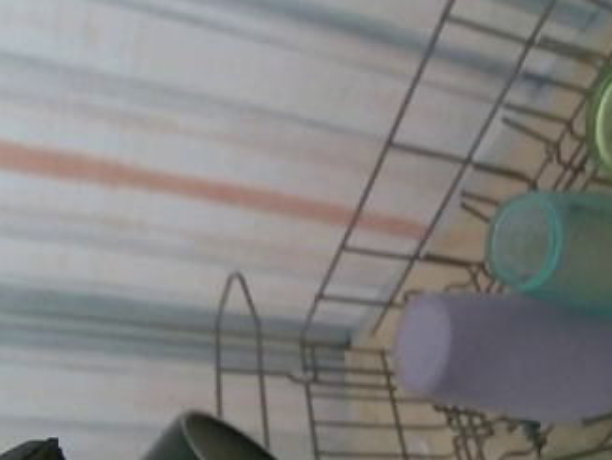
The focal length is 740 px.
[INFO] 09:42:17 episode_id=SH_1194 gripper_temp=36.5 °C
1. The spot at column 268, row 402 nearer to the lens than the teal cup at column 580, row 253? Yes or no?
no
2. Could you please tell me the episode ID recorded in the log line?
SH_1194
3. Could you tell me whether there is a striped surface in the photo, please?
Yes, there is a pale surface with coloured stripes.
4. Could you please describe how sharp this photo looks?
Soft and slightly blurry
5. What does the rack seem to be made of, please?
The rack seems to be made of thin metal wire.
